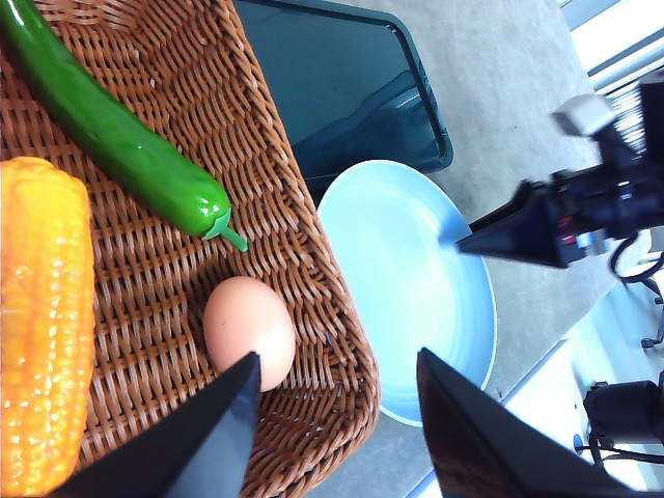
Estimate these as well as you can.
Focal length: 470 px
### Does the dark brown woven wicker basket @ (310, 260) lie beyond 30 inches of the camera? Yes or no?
No.

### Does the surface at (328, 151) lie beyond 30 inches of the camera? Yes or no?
No.

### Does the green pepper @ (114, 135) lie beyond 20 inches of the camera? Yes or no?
No.

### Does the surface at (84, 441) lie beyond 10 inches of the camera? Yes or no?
No.

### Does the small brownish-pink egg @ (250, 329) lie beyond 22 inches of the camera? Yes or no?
No.

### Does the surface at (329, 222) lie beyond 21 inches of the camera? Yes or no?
No.

